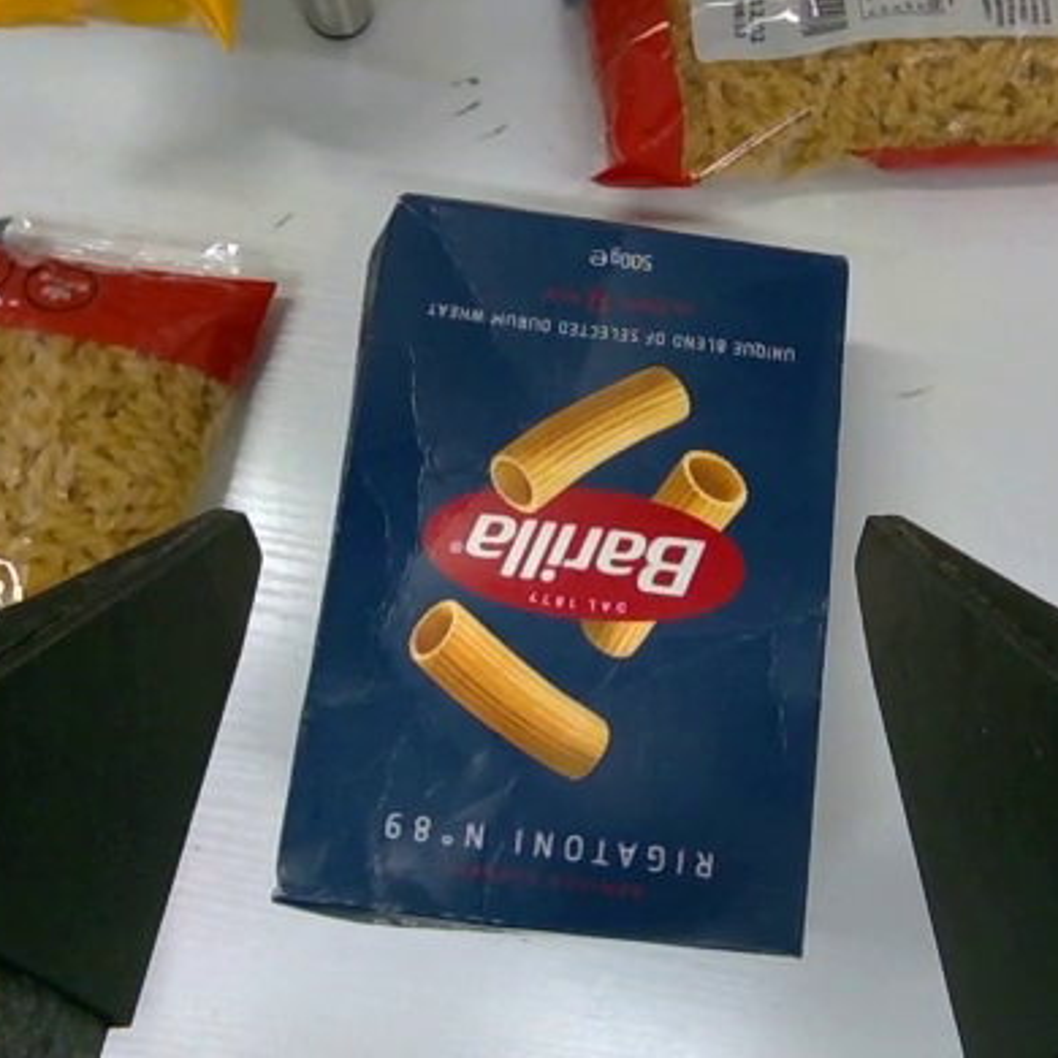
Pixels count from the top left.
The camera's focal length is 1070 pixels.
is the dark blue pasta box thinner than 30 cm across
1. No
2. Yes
2. Yes
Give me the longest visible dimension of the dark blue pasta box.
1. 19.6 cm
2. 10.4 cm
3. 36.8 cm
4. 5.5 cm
1. 19.6 cm
